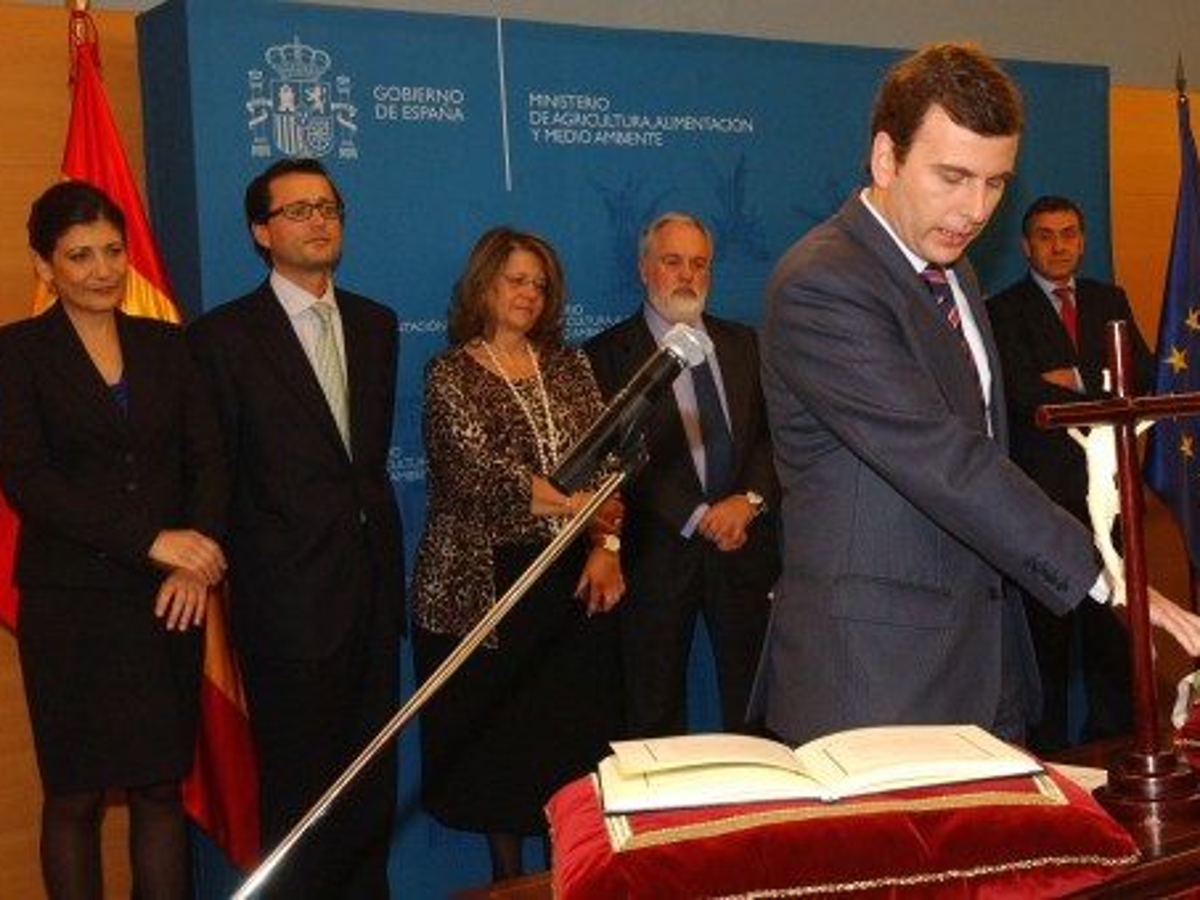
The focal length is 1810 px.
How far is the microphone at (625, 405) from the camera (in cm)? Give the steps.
Edge pixels: (693, 327), (564, 494)
Actual size parallel to the image plane ≈ 21.7 cm
Size in pixels = √((693 − 564)² + (494 − 327)²) = 211 px
Depth = focal length × actual size / size in pixels = 1810 × 21.7 / 211 = 186.1 cm
